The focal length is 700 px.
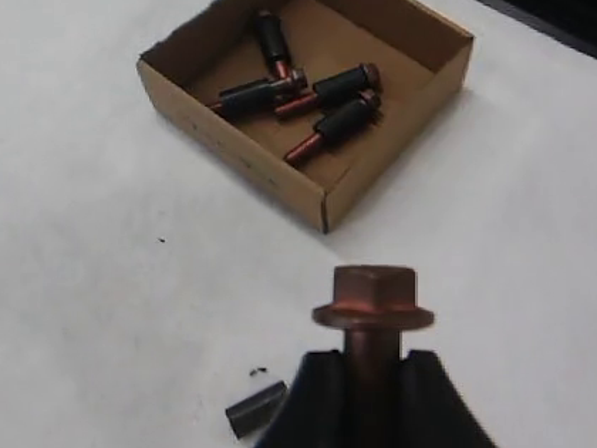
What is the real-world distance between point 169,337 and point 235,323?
0.037m

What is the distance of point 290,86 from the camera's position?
0.453 m

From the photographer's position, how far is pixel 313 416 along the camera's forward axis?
8.9cm

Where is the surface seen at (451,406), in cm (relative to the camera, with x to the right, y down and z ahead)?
(2.0, 2.4, 9.1)

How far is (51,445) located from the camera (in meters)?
0.388

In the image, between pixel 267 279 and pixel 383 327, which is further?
pixel 267 279

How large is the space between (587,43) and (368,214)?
0.755ft

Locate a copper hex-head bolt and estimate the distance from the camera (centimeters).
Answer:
(374, 307), 10.8 centimeters

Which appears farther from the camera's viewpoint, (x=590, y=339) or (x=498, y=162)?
(x=498, y=162)

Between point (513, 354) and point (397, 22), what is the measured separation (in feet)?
0.758

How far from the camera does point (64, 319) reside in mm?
417

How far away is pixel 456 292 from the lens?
0.407m

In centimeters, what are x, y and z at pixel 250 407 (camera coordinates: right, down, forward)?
(-2.4, 9.5, 37.3)

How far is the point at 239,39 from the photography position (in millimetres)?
488

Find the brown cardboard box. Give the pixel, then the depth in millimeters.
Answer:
(230, 131), 405 millimeters

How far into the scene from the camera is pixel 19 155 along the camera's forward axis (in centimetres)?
46.5

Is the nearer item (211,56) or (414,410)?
(414,410)

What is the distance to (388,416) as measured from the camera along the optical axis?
0.100m

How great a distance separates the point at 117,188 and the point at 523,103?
273 mm
